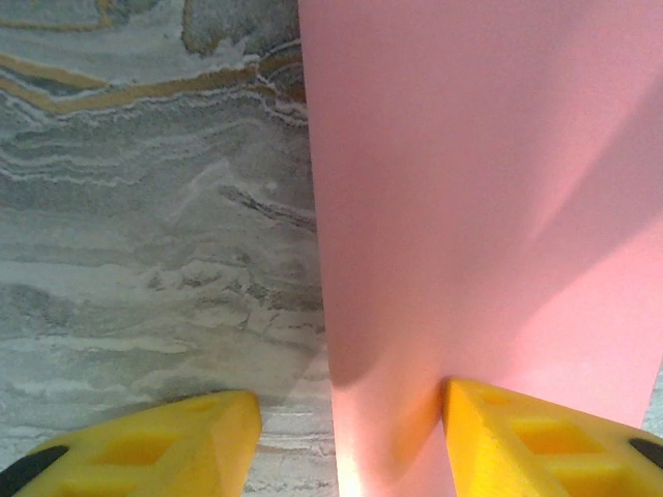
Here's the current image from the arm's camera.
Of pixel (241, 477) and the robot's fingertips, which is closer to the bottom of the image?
Pixel (241, 477) is closer to the bottom edge than the robot's fingertips.
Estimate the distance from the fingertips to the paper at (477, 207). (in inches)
The separation between the fingertips and the paper at (477, 207) measures 2.1 inches.
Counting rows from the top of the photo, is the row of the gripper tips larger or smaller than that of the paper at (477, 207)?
The row number is larger for the gripper tips.
